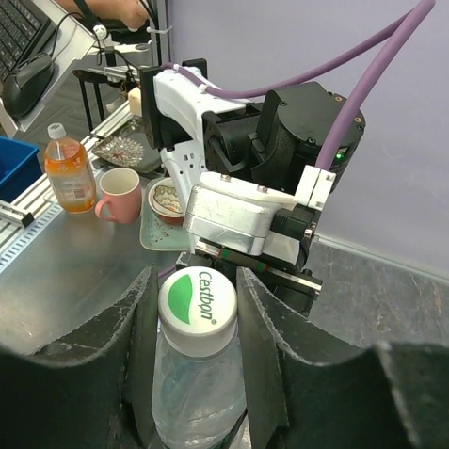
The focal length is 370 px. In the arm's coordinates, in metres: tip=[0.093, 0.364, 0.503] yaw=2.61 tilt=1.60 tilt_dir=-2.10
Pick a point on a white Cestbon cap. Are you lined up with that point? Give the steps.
White Cestbon cap: pixel (197, 298)
Spot straight below the gripper: (199, 283)
Gap right in the picture ~ -0.001 m
Gap up in the picture ~ -0.006 m
Picture right, in the arm's axes = (cos(yaw), sin(yaw)) = (cos(2.61), sin(2.61)) = (-0.862, 0.507)
Picture up, in the arm's axes = (-sin(yaw), cos(yaw)) = (-0.507, -0.862)
Move = gap right * picture right + gap up * picture up = -0.001 * (-0.862, 0.507) + (-0.006) * (-0.507, -0.862) = (0.004, 0.005) m
New position = tip + move = (0.093, 0.364) + (0.004, 0.005) = (0.097, 0.369) m
Length of the move = sqrt(0.004**2 + 0.005**2) = 0.006 m
Lined up (within 0.02 m)? 0.006 < 0.02, so yes
